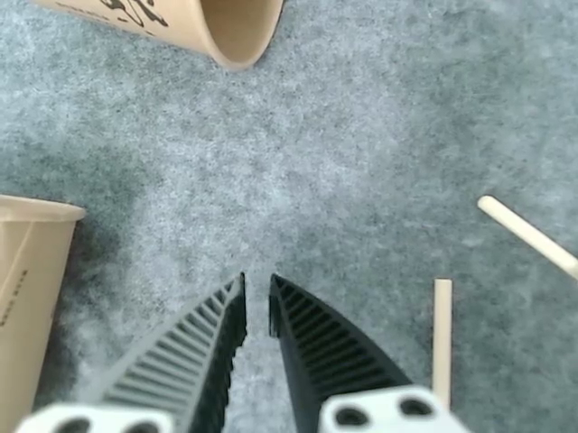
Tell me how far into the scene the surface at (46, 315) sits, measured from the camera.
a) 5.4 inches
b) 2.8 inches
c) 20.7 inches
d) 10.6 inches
a) 5.4 inches
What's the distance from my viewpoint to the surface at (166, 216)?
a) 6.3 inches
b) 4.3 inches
a) 6.3 inches
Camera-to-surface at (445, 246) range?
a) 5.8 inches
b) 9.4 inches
a) 5.8 inches
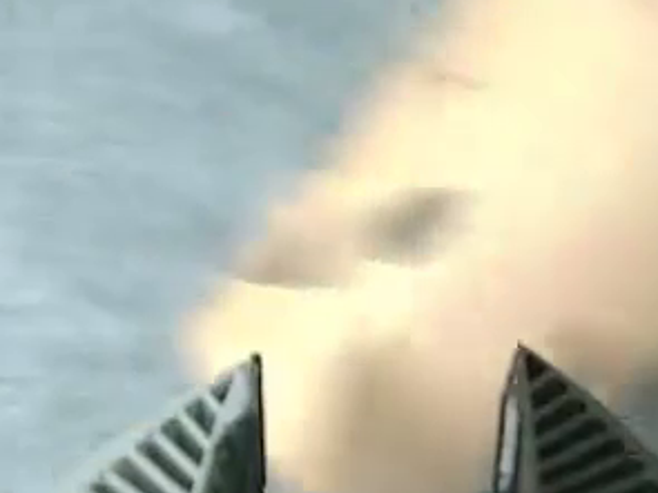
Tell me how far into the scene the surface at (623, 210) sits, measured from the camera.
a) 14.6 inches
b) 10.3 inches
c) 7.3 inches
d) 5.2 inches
d) 5.2 inches
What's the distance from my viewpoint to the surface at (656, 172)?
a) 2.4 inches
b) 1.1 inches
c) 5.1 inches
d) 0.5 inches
c) 5.1 inches
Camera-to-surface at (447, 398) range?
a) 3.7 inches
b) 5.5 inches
b) 5.5 inches
